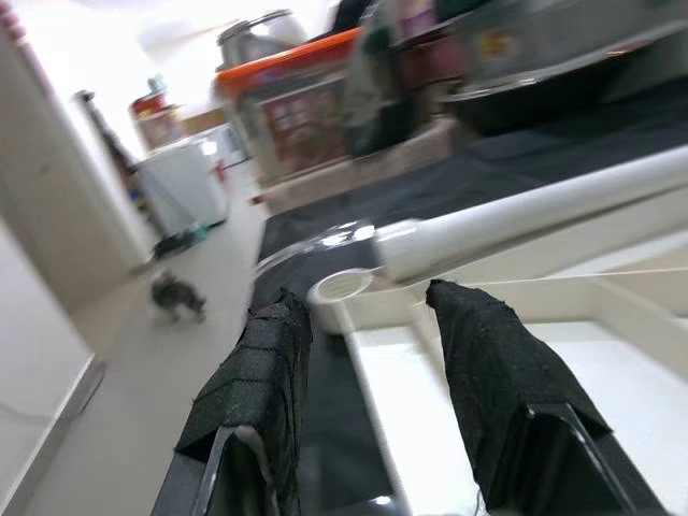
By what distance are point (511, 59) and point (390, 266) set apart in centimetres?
66.6

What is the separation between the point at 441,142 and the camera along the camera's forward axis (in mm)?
1127

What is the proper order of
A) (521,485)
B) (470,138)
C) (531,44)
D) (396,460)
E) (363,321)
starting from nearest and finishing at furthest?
(521,485), (396,460), (363,321), (531,44), (470,138)

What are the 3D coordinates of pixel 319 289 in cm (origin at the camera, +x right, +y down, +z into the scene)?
(-2.6, 2.9, 41.5)

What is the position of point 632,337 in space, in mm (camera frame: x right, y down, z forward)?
(180, 49, 274)

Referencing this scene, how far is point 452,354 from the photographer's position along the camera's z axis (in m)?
0.095

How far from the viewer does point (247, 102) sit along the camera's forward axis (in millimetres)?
1050

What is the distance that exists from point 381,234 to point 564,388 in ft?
1.049

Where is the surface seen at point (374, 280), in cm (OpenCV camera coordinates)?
(2.4, 1.9, 39.4)

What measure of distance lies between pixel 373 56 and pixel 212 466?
115.1 centimetres

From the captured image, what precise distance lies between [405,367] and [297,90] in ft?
2.961

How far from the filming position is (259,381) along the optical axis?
6.9 cm

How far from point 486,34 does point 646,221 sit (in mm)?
644

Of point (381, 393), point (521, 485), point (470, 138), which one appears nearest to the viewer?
point (521, 485)

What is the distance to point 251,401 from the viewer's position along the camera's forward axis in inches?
2.59

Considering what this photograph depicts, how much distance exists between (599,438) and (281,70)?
109.6cm

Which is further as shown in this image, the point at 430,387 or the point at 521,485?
the point at 430,387

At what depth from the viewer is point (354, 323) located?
1.229 ft

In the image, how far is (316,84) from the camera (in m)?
1.056

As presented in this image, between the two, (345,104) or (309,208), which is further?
(345,104)

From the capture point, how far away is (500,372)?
71 millimetres

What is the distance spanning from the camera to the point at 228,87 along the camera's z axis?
1036 millimetres

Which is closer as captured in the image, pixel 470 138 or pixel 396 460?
pixel 396 460
